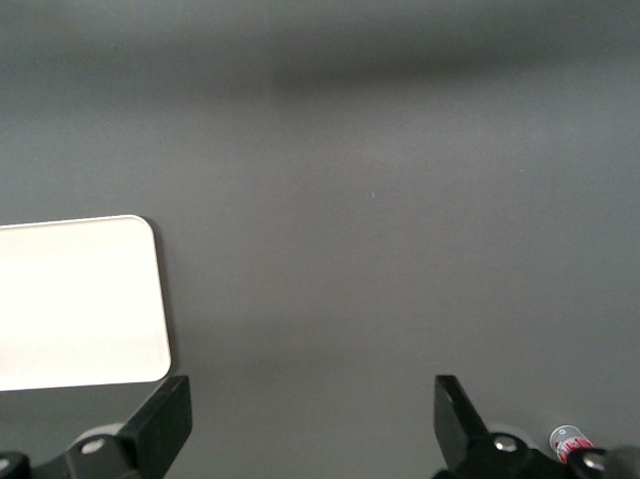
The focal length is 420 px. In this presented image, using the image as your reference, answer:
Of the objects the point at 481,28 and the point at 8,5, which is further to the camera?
the point at 8,5

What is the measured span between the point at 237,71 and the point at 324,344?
16.92 inches

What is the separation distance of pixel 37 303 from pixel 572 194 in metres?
0.839

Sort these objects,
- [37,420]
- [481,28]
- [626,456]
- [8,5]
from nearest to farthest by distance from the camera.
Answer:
[626,456] → [481,28] → [8,5] → [37,420]

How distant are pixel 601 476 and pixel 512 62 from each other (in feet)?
2.052

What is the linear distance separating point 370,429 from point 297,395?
0.421 feet

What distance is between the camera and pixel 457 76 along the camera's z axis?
0.590 m

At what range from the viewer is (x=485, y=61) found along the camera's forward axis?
1.919 feet

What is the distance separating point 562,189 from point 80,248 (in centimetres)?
73.5

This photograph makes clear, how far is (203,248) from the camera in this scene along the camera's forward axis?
0.639 metres

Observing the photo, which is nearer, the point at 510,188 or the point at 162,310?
the point at 510,188

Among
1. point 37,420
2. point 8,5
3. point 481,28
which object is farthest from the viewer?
point 37,420

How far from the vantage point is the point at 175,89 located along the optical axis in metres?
0.616

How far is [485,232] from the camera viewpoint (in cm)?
61.0

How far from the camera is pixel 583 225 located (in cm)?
60.0

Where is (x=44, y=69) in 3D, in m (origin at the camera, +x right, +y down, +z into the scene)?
(-0.409, -0.254, 0.625)

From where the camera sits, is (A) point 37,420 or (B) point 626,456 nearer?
(B) point 626,456

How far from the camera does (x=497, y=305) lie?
2.036 ft

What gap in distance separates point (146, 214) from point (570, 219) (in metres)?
0.637

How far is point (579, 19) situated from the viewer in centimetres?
57.2

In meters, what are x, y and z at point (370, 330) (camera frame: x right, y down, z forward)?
(0.078, 0.140, 0.637)

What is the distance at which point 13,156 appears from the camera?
2.108 ft

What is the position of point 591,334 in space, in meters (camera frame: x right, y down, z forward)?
(0.416, 0.146, 0.616)
